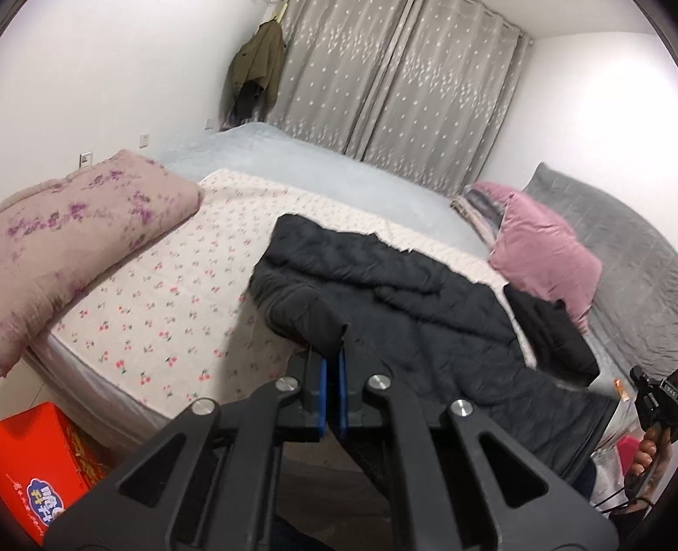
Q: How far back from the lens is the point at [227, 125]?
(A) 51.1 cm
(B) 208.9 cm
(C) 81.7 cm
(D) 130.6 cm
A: (B)
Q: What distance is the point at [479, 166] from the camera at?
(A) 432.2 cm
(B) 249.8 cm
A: (B)
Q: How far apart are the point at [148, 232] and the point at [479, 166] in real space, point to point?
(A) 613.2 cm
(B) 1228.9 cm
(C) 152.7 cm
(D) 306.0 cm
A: (D)
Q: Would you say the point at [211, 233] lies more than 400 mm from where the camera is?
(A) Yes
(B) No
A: (A)
